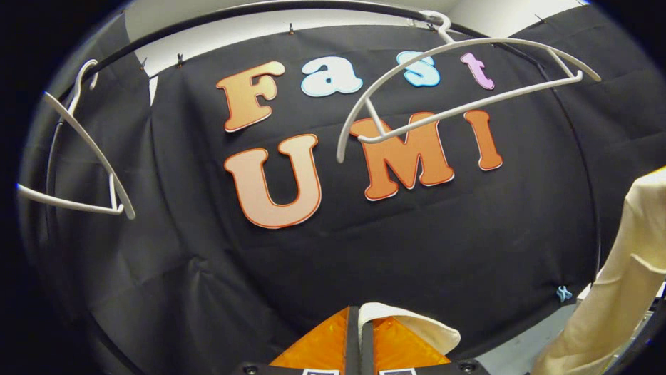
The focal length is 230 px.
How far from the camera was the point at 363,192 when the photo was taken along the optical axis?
2.598 ft

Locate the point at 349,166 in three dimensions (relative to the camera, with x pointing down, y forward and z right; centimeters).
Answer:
(-8.4, 79.3, 5.8)

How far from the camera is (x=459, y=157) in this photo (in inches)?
30.40

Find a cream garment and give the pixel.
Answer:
(622,285)

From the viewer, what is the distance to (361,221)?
0.787m

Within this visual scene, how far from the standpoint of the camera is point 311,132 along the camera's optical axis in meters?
0.785

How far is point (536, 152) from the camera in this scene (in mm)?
718

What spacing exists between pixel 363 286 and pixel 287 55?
42.54 inches

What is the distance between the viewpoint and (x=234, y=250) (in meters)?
0.730

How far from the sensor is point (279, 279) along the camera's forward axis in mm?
741

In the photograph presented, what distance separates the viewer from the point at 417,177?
2.563 ft

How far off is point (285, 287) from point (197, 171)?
0.573 m

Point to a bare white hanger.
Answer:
[465, 85]

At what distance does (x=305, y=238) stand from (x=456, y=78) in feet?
3.328

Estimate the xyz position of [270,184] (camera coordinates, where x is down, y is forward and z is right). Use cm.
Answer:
(-1.4, 75.7, -21.3)

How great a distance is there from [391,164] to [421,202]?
0.191 metres
